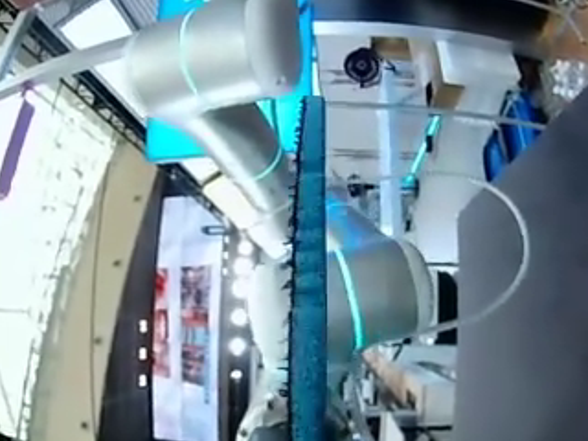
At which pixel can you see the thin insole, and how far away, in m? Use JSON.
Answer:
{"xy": [309, 407], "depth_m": 0.065}

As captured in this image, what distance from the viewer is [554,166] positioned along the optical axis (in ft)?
1.613

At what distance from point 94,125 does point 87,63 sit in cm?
374.7

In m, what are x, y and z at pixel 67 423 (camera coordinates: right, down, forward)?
(-3.431, 2.764, 4.433)

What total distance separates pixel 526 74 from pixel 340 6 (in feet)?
3.404

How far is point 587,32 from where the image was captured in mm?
1225

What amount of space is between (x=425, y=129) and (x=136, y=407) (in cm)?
599.1

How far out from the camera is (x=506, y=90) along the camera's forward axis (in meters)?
1.796

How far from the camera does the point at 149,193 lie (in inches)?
251.40

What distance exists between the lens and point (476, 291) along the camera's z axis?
0.817 metres

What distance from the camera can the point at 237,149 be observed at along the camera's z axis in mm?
471

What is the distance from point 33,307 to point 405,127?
5349 millimetres

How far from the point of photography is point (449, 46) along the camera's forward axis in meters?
1.742

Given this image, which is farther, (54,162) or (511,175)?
(54,162)

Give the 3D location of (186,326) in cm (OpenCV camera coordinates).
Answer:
(-181.2, 170.5, 613.6)

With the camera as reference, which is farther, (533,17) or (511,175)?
(533,17)

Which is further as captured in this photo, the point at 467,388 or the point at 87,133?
the point at 87,133

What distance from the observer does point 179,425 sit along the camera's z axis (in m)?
5.762
